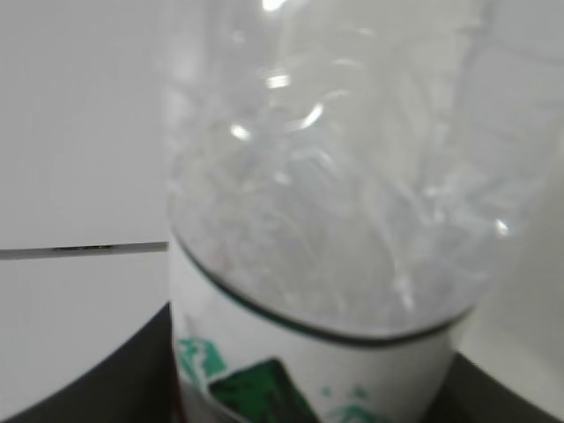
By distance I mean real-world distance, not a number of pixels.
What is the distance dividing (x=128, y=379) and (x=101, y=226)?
27.6cm

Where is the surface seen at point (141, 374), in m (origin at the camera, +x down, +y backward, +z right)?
(0.031, -0.077, -0.025)

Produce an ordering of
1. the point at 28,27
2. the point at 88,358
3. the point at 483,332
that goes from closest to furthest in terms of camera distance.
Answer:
the point at 483,332, the point at 28,27, the point at 88,358

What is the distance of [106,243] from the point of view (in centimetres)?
33.1

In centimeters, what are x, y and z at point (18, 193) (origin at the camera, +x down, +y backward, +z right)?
(-0.3, -30.8, -18.6)

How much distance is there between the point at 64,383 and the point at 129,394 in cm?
31.2

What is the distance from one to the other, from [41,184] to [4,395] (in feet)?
0.512

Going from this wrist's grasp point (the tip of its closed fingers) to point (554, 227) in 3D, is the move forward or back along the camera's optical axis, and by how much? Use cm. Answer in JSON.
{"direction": "forward", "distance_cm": 9.3}

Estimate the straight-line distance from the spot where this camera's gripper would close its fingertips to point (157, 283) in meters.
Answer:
0.253

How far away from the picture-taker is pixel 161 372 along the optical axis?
8.3 cm

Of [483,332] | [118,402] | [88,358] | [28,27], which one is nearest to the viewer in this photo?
[118,402]

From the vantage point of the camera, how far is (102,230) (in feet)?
1.080

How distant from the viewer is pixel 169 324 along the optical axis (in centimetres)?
9.5

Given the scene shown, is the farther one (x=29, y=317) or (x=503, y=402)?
(x=29, y=317)

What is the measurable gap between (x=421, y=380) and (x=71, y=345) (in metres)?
0.318

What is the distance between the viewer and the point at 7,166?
30.4cm

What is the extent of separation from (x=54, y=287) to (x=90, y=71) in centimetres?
16.1

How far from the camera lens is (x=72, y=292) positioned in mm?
327

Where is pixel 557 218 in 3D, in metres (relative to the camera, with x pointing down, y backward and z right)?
(0.011, -0.213, 0.134)

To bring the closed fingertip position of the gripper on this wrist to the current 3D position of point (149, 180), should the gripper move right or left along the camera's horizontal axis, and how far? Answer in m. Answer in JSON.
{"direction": "left", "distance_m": 0.105}

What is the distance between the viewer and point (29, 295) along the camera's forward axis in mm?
318

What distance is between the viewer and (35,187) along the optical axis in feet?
1.021

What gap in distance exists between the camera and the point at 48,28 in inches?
12.13

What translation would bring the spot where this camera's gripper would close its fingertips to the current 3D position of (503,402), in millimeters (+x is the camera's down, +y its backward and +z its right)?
(2, 49, 34)

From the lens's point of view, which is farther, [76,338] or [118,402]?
[76,338]

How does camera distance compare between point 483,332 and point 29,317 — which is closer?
point 483,332

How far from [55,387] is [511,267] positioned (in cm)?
32.6
